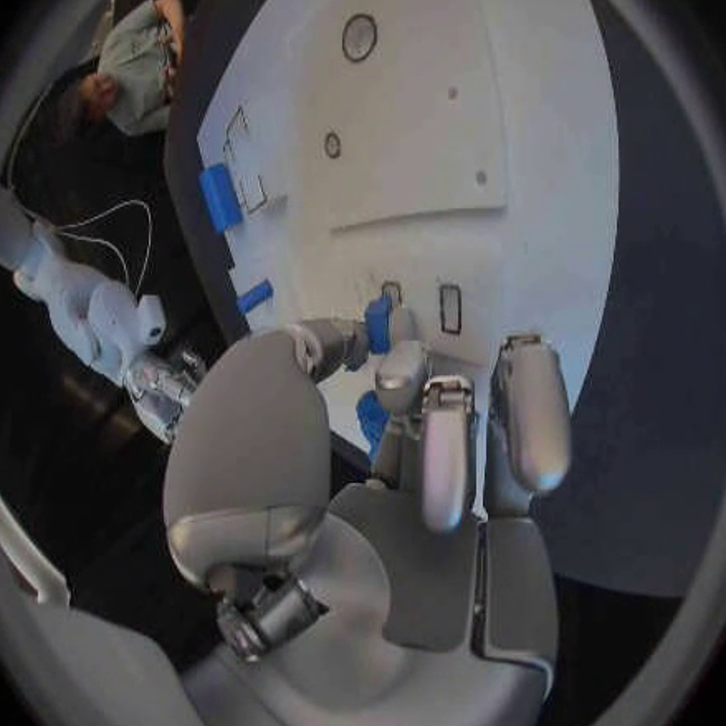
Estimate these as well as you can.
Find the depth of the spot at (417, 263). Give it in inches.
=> 4.7 in
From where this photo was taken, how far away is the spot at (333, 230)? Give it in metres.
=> 0.144 m
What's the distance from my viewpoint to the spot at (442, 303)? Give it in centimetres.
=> 11.9 cm
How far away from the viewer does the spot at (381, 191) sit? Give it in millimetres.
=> 106 mm
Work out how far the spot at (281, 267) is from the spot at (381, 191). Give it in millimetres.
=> 125 mm
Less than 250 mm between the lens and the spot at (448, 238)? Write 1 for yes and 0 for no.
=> 1
